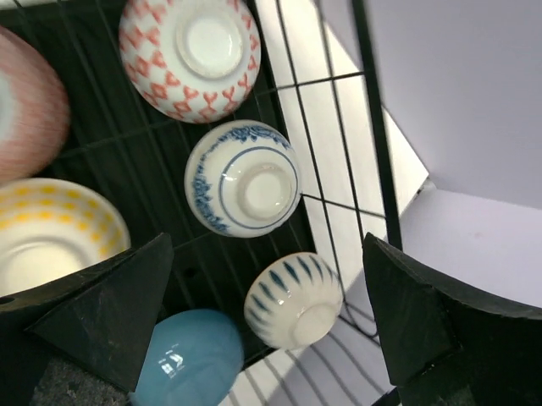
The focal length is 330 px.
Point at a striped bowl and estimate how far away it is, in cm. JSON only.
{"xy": [294, 299], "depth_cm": 32.8}
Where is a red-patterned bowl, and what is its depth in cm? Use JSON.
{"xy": [190, 52], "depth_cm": 23.7}
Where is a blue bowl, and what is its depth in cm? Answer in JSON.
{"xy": [192, 365], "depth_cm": 30.3}
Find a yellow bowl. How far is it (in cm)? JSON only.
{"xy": [61, 228], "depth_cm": 23.2}
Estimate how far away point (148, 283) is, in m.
0.124
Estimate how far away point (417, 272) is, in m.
0.098
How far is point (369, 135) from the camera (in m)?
0.474
